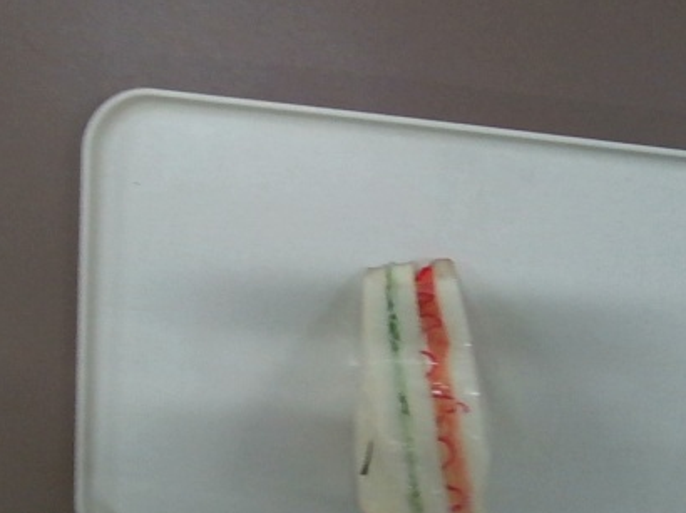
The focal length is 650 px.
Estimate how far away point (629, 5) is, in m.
0.32
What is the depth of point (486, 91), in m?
0.33
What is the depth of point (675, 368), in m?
0.37
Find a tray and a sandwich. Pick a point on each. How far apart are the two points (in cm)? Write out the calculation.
Tray: at (233, 313), depth ≈ 35.9 cm
Sandwich: at (415, 413), depth ≈ 30.1 cm
Difference across the image ≈ 10.3 cm
Depth difference = 35.9 - 30.1 = 5.8 cm
Distance = √(difference across the image² + depth difference²) = √(10.3² + 5.8²) = 11.8 cm
